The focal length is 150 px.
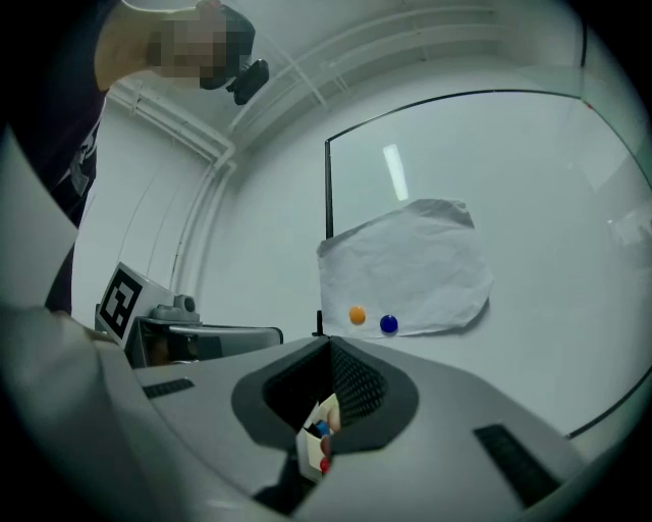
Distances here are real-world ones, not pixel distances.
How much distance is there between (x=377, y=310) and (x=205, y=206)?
2.091 m

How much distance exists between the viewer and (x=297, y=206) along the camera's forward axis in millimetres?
1012

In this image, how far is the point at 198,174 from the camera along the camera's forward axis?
1.373 m

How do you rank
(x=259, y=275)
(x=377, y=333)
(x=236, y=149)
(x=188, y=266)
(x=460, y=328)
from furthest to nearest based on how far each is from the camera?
1. (x=236, y=149)
2. (x=188, y=266)
3. (x=259, y=275)
4. (x=377, y=333)
5. (x=460, y=328)

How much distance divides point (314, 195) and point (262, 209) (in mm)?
591

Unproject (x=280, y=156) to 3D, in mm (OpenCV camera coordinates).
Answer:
(-538, -1171, 1466)

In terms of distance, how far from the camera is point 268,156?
166.6 centimetres

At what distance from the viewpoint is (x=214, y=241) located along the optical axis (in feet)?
4.969

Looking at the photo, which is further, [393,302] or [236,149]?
[236,149]

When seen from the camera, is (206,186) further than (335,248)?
Yes

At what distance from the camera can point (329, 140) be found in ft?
1.580

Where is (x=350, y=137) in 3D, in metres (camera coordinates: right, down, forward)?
(0.071, -0.414, 0.424)

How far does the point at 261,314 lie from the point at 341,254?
84.0 cm

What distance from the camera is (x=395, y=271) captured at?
0.812ft

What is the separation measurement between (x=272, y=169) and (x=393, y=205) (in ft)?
5.332

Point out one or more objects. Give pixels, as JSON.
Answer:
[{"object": "box", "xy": [315, 439]}]

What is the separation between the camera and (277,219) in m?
1.090

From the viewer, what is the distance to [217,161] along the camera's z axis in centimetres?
143.3
